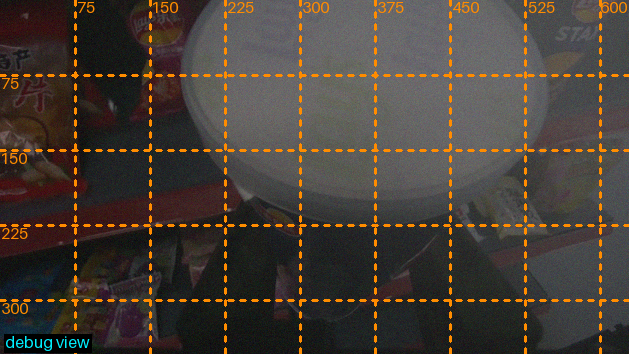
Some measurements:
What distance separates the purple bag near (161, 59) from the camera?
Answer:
454 mm
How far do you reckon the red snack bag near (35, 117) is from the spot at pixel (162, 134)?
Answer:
141 mm
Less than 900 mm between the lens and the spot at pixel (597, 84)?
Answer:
yep
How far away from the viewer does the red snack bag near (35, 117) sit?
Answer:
377 mm
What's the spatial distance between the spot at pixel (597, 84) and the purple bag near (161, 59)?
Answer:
680 mm
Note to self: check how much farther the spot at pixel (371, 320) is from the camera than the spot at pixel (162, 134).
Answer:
589 mm
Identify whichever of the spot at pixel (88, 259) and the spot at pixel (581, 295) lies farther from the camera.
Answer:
the spot at pixel (581, 295)
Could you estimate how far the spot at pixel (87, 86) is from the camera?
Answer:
474 mm
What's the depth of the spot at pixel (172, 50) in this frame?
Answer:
452 mm
